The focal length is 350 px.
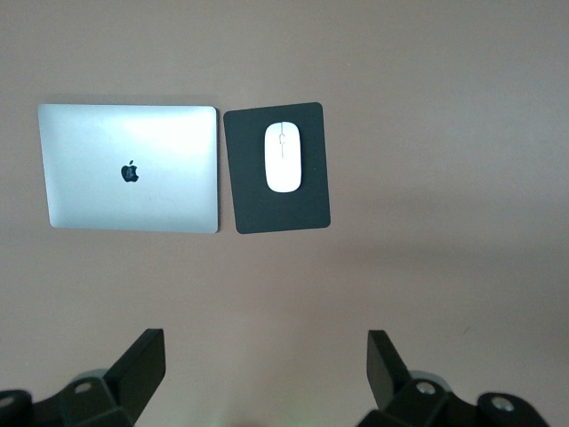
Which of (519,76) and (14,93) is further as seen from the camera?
(14,93)

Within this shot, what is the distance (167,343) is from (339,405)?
349 millimetres

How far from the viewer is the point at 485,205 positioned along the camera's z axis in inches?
22.67

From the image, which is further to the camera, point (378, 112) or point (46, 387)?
point (46, 387)

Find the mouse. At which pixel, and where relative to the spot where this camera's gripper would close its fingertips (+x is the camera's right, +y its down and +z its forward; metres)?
(283, 157), offset (0.004, -0.158, 0.394)

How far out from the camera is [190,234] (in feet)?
1.996

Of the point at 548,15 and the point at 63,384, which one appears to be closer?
the point at 548,15

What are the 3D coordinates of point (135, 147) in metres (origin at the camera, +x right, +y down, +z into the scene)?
(-0.255, -0.118, 0.577)

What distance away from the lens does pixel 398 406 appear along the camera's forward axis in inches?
3.74

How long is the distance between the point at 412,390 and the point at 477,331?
2.032 feet

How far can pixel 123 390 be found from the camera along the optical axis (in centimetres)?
11.5

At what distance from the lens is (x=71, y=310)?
64.7cm

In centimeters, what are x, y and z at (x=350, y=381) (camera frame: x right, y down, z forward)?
(12.0, 31.0, 64.9)

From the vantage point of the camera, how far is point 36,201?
0.610 meters

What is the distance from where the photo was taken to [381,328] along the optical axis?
0.626 metres

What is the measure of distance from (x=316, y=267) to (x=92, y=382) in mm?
516

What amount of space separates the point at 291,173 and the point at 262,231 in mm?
116

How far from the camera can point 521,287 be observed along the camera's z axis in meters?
0.600
